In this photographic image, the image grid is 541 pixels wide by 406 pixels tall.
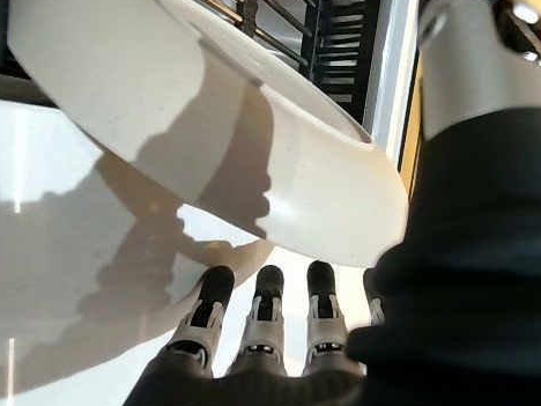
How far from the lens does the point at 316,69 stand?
1.092 ft

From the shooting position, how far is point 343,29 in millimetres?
313

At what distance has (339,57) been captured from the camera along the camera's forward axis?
0.318 meters

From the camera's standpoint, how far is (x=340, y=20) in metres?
0.315

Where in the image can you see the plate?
[214, 133]
